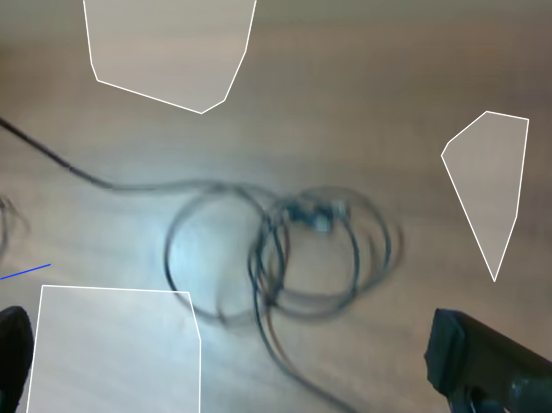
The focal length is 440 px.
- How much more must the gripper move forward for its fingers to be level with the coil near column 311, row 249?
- 26.1cm
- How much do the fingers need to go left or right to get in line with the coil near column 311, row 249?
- 6.6cm to the right
